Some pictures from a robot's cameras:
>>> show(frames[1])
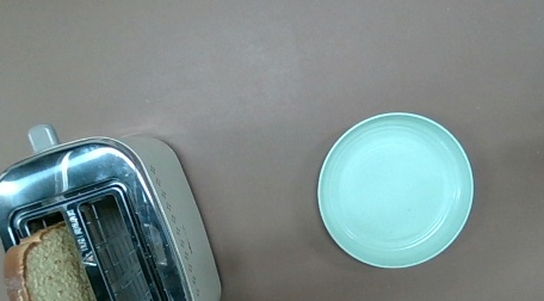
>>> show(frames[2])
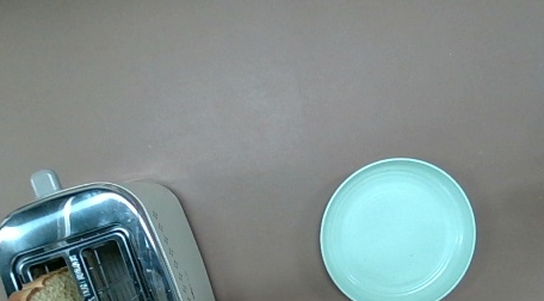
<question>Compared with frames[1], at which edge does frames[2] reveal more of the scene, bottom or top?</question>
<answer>top</answer>
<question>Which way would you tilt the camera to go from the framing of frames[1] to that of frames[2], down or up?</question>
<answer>up</answer>
